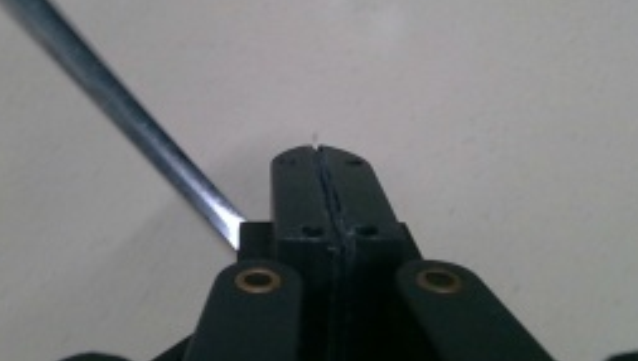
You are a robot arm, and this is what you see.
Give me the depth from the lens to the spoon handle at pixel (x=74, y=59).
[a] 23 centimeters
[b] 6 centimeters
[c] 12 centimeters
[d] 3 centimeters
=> c
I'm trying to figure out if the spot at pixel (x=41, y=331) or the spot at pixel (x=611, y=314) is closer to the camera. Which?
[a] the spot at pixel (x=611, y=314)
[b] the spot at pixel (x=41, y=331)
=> b
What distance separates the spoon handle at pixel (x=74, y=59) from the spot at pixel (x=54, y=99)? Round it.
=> 1 centimeter.
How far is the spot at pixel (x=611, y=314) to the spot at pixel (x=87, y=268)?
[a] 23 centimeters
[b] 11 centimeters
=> b
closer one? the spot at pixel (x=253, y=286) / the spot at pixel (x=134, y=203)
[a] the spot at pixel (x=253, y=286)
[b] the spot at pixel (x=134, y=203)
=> a
